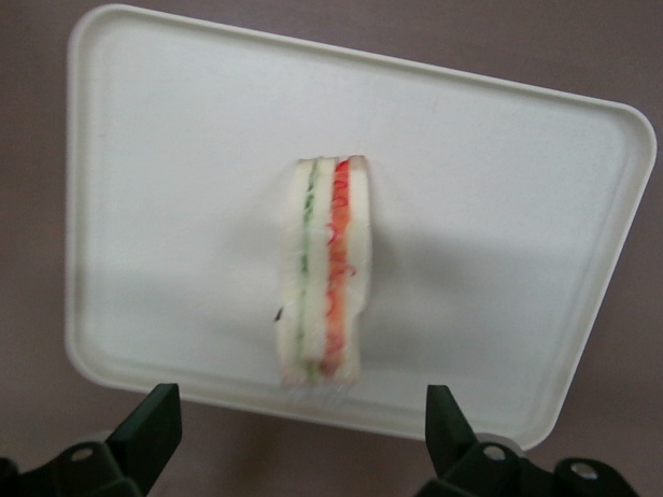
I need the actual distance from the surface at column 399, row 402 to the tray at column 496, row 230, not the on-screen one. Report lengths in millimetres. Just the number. 153
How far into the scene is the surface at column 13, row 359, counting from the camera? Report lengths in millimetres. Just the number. 332
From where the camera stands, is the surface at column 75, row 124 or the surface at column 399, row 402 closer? surface at column 75, row 124
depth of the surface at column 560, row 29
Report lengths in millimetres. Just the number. 260
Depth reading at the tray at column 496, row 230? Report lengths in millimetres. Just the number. 291
